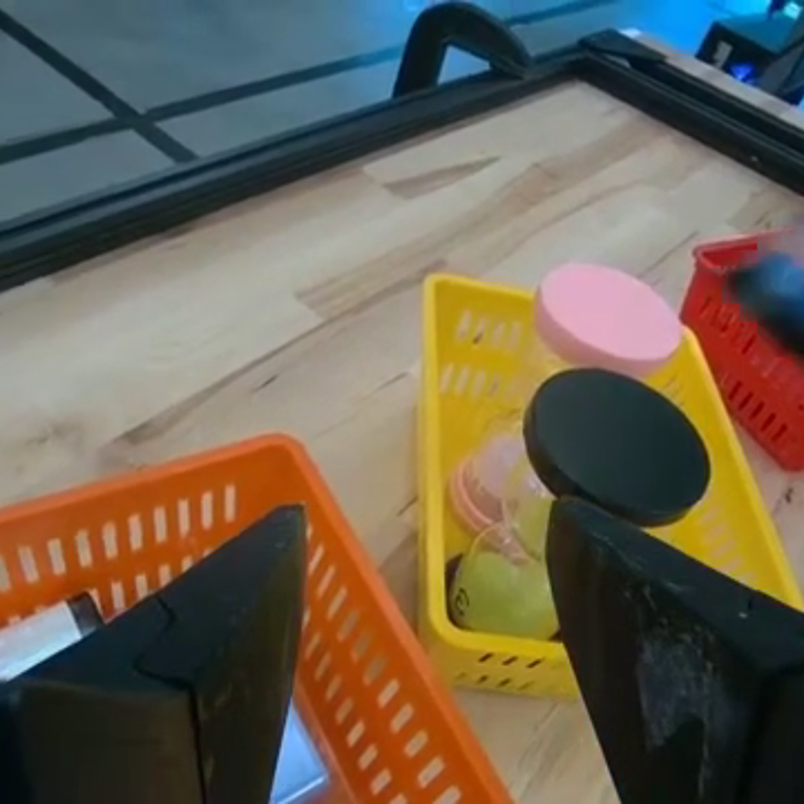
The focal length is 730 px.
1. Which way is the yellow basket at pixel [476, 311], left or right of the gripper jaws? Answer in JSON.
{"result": "right"}
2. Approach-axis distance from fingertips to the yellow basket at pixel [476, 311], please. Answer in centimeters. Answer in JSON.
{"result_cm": 18.9}
